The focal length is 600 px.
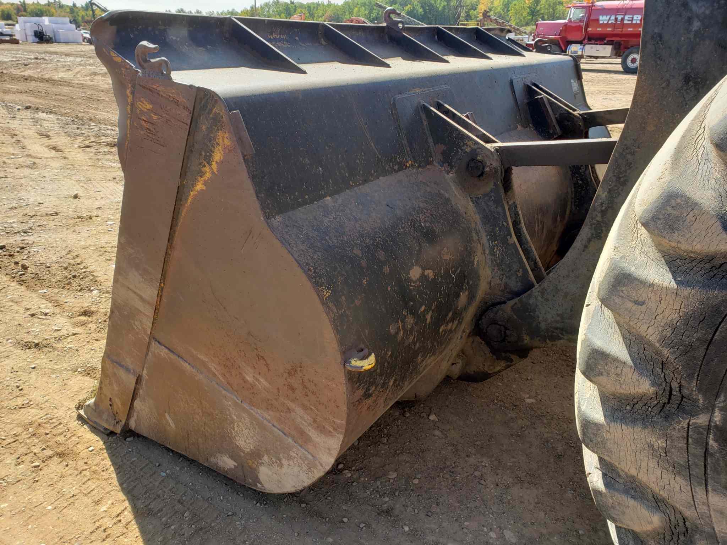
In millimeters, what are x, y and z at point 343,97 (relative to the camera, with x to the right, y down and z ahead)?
(-60, -527, 1806)

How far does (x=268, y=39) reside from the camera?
7.77 ft

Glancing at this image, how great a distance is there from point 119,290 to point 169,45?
31.8 inches

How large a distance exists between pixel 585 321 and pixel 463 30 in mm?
2816

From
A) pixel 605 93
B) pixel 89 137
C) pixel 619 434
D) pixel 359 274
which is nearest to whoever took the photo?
pixel 619 434

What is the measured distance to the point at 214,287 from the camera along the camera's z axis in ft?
5.56

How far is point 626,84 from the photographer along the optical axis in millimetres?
14977

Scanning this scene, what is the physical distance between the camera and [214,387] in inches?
73.1

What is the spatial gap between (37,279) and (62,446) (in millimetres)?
1765

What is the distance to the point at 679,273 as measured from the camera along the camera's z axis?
3.49 feet

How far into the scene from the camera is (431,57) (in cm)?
284

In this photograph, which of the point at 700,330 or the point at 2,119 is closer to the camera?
the point at 700,330

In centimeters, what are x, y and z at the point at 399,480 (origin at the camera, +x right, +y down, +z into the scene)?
(13, 75, 215)

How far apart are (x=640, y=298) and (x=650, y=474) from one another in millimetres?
392

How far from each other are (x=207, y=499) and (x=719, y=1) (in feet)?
6.77

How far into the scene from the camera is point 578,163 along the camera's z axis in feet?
6.03

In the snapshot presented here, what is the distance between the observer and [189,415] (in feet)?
6.54

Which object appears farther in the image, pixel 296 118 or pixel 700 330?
pixel 296 118

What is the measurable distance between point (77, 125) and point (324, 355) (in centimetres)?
857

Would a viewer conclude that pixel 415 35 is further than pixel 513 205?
Yes

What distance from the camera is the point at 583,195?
288cm

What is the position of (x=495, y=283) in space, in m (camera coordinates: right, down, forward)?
(0.44, 0.04, 2.01)

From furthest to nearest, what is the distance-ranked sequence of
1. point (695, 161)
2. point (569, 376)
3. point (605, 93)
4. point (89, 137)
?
point (605, 93)
point (89, 137)
point (569, 376)
point (695, 161)
